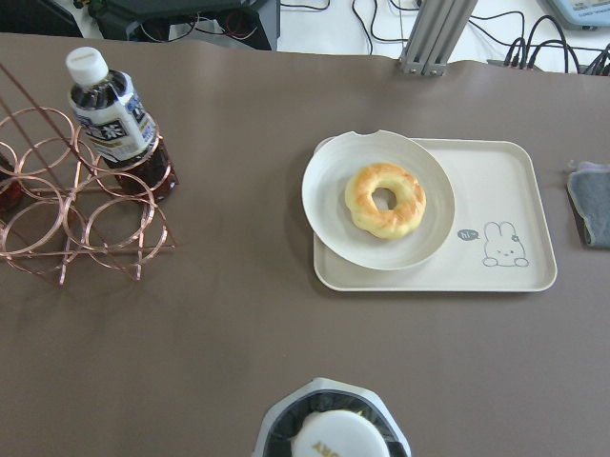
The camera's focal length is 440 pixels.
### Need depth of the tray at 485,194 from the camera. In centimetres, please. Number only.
60.5

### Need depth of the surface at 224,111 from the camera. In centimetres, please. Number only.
62.8

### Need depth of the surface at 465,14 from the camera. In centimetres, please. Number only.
58.2

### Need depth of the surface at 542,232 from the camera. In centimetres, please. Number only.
58.4

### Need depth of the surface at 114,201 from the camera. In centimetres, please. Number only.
55.8

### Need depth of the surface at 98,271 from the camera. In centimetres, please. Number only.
52.6

